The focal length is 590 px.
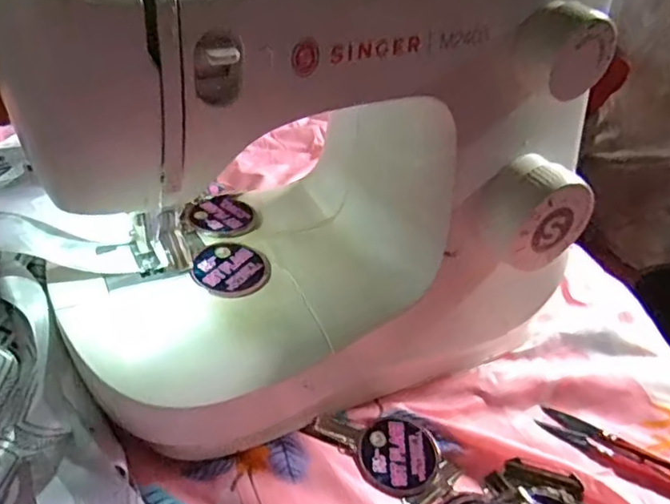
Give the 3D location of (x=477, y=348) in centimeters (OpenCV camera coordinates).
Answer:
(10.2, 7.1, 44.6)

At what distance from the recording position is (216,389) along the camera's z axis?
0.32 m

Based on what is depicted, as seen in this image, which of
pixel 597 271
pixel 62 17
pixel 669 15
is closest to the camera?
pixel 62 17

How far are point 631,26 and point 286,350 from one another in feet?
4.44

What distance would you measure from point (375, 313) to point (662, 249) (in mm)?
1405

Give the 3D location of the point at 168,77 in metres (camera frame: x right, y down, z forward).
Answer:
(-0.073, -0.076, 0.252)

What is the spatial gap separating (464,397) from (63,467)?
0.26 m

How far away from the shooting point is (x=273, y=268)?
0.39 m

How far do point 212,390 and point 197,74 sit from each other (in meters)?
0.17

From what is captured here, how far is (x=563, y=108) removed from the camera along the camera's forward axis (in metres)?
0.39

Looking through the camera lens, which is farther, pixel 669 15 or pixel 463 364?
pixel 669 15

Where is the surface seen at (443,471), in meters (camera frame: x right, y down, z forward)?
(0.065, 0.137, 0.377)

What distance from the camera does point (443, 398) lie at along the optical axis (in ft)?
1.37

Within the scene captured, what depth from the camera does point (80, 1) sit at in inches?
8.82

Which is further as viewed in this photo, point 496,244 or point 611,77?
point 611,77

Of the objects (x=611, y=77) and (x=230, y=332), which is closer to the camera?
(x=230, y=332)

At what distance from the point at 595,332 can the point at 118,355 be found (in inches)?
14.07

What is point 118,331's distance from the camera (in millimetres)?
326

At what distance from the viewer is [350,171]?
0.42 metres

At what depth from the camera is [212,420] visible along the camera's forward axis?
370 millimetres

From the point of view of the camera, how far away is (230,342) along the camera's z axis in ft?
1.11

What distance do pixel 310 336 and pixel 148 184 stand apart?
0.13 metres

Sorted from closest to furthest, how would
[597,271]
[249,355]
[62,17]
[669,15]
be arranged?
[62,17], [249,355], [597,271], [669,15]
